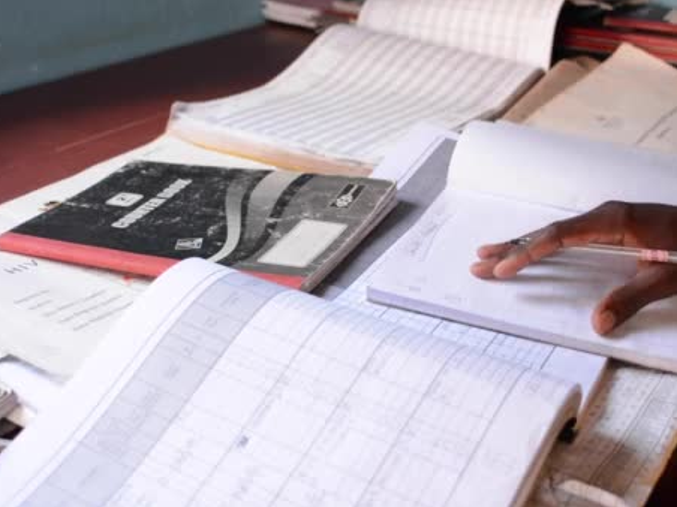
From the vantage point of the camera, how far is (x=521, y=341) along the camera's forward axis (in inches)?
23.6

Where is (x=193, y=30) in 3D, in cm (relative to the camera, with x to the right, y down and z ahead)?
(-24, -36, 136)

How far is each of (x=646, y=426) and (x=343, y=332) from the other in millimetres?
203

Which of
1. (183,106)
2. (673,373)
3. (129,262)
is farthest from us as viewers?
(183,106)

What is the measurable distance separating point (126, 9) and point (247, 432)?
3.00ft

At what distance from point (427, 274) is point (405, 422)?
0.20m

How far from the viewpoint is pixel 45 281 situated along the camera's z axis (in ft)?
2.25

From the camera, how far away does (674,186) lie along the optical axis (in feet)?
2.45

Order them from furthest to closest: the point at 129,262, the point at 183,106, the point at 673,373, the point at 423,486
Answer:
1. the point at 183,106
2. the point at 129,262
3. the point at 673,373
4. the point at 423,486

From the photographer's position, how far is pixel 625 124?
3.15 ft

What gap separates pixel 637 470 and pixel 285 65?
2.97ft

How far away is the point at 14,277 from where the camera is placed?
687mm

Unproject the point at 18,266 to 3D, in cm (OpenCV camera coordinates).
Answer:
(-27, 1, 70)

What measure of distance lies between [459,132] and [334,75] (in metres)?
0.27

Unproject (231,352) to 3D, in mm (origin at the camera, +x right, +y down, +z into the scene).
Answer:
(-70, 64, 540)

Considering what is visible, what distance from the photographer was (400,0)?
1255 millimetres

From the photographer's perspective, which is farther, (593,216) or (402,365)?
(593,216)

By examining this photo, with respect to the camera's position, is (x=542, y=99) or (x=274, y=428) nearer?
(x=274, y=428)

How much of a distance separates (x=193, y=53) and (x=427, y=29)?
1.21 ft

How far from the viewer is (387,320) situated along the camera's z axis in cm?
60

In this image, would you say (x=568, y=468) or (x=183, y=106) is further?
(x=183, y=106)

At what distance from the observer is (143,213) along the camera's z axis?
0.76 meters

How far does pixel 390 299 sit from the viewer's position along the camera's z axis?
0.64 meters
